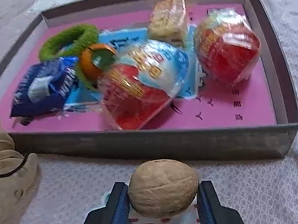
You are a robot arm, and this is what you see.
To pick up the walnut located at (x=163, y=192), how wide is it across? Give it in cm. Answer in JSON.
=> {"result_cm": 3.3}
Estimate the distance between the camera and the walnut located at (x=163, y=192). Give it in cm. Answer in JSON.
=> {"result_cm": 10.6}
